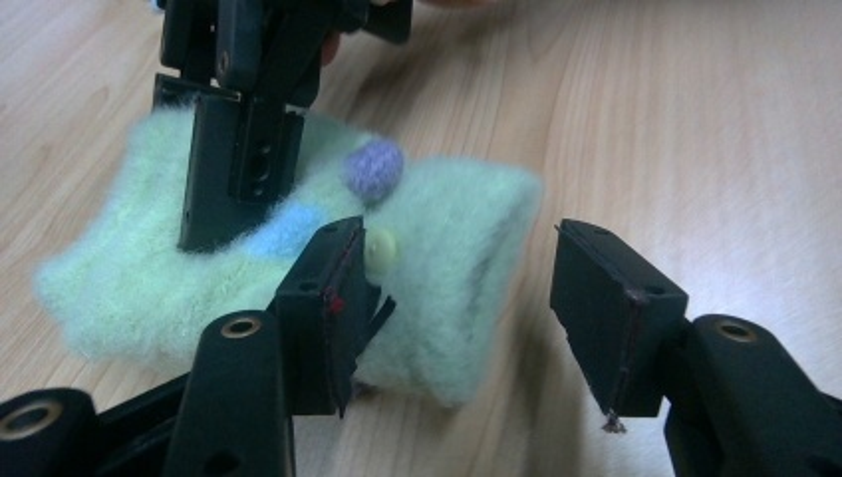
Tell me the width of the small purple bobble in the real world. [centimetres]
roughly 1.8 centimetres

Where along the depth axis is the small purple bobble, counting from the camera (centimetres)?
It's about 11.7 centimetres away.

